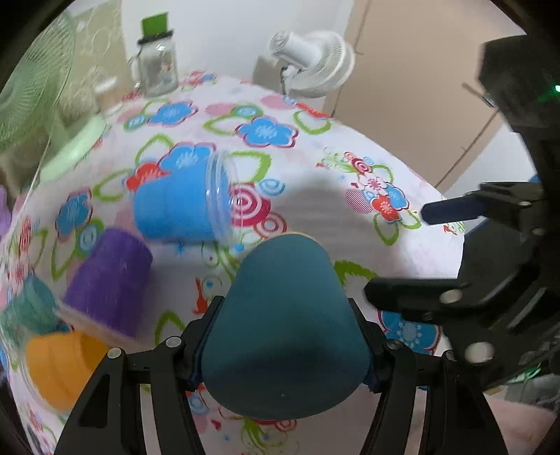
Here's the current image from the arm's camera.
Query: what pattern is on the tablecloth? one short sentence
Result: It has a colorful floral pattern on a white background.
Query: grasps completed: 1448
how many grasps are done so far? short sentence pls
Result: 1448 grasps have been completed so far.
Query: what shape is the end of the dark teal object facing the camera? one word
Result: Round
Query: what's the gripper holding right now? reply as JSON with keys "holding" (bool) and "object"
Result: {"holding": true, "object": "dark teal cup"}
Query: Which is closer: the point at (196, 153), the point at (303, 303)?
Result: The point at (303, 303).
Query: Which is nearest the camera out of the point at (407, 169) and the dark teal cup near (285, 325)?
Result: The dark teal cup near (285, 325).
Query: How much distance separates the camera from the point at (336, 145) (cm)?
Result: ~27.6 cm.
